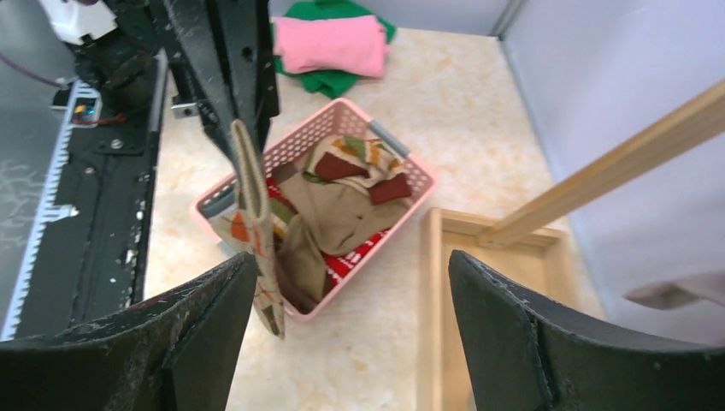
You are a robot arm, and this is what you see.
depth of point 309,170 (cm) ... 56.9
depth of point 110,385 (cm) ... 6.1
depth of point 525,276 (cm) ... 60.7
